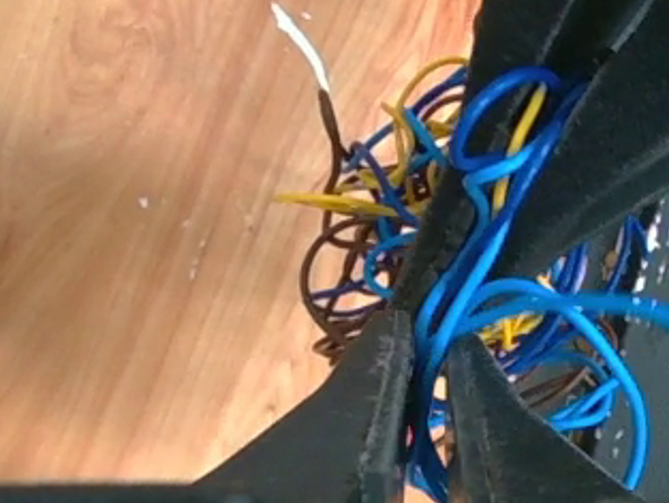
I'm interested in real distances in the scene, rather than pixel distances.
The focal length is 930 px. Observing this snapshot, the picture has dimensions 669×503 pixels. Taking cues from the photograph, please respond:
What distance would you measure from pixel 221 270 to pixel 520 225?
17.3cm

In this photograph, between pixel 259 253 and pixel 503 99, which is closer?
pixel 503 99

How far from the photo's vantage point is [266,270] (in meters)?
0.30

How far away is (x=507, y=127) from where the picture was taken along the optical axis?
0.426ft

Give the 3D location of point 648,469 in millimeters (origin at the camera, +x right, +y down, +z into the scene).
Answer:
(118, 82, 338)

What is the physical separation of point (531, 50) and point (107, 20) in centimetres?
19.8

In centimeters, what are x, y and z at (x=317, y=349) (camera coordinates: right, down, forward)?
(-0.5, 3.1, 30.1)

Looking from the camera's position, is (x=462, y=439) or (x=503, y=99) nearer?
(x=462, y=439)

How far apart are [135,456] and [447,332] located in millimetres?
171

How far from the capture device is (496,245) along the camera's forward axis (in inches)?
5.35

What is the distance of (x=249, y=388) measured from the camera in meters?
0.30

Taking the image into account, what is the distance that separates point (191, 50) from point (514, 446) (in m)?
0.23

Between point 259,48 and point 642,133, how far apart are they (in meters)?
0.20

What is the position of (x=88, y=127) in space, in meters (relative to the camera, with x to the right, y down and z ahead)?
(-0.073, -0.038, 0.287)

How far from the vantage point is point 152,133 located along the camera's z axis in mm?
292

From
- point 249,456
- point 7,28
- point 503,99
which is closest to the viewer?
point 249,456

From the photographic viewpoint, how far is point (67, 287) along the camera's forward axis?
0.924ft

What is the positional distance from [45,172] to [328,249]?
3.51 inches

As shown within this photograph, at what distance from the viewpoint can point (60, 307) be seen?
28.1 centimetres

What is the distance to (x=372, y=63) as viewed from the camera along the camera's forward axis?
0.32m

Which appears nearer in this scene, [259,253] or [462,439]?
[462,439]

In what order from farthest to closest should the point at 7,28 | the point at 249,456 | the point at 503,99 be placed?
1. the point at 7,28
2. the point at 503,99
3. the point at 249,456

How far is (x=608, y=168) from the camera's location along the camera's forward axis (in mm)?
123
